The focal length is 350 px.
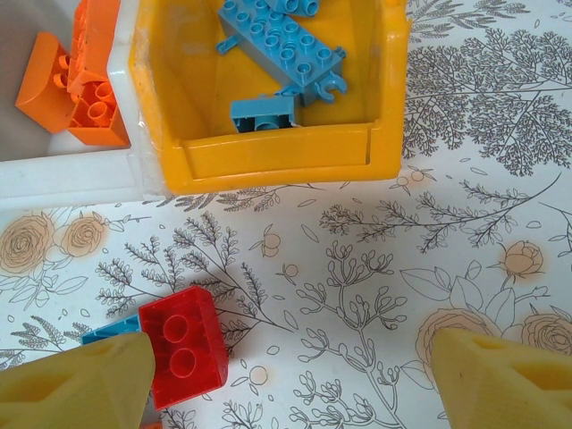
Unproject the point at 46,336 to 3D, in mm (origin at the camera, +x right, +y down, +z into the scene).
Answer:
(-137, 69, 196)

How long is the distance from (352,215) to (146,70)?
0.412 ft

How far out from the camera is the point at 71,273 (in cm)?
20.8

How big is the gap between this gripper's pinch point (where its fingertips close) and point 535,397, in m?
0.054

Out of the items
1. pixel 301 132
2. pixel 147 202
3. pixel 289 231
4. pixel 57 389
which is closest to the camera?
pixel 57 389

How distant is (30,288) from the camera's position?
0.685ft

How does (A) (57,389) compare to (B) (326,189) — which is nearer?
(A) (57,389)

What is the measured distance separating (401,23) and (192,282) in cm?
16.3

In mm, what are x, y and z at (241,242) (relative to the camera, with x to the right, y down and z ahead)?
(-27, 16, 199)

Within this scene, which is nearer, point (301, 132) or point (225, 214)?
point (301, 132)

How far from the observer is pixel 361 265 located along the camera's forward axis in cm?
18.5

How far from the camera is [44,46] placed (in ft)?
0.767

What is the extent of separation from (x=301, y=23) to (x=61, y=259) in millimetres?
225

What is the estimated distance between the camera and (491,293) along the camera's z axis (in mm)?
170

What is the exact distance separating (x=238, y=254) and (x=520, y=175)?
16.2 cm

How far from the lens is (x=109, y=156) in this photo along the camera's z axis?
180mm

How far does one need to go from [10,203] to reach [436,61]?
0.272 m

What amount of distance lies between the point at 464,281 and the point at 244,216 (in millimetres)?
122

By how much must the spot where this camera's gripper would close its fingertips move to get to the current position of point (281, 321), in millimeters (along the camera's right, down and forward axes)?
(-5, 20, 87)

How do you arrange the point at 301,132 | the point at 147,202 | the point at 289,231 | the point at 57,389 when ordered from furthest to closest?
1. the point at 147,202
2. the point at 289,231
3. the point at 301,132
4. the point at 57,389

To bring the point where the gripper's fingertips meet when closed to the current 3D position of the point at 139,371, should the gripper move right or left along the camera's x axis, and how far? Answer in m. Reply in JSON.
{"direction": "left", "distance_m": 0.038}

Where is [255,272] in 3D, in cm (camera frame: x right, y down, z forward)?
(-1.8, 3.2, 19.2)

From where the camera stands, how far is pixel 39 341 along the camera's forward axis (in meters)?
0.195

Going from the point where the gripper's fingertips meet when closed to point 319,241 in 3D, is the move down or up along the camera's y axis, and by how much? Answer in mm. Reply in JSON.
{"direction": "up", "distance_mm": 20}

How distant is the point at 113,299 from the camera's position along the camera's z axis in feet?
0.650

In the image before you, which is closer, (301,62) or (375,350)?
(375,350)

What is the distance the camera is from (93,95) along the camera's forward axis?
22.7cm
